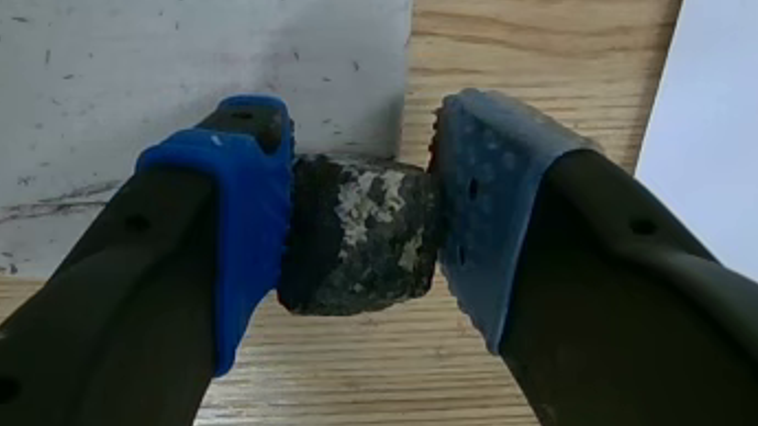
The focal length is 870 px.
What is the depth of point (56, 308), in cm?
8.5
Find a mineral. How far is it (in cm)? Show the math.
Pixel: (352, 233)
Edges: (290, 232), (436, 249)
Size in the image = √((436 − 290)² + (249 − 232)²) = 147 px
Real size ≈ 2.2 cm
Depth = focal length × real size / size in the image = 870 × 2.2 / 147 = 13.0 cm
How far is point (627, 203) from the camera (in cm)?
10.2
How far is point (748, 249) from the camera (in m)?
0.15
